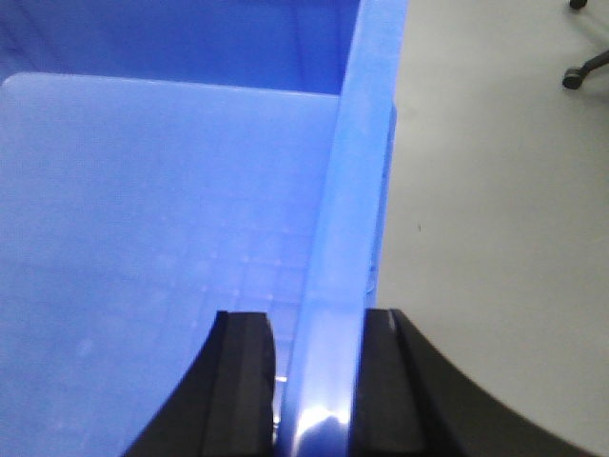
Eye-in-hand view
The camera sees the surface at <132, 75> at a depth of 34.3 centimetres.
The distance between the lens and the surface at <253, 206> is 30.2 centimetres.
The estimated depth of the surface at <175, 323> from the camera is 27.1 centimetres.
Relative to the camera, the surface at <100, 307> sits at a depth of 27.9 centimetres.
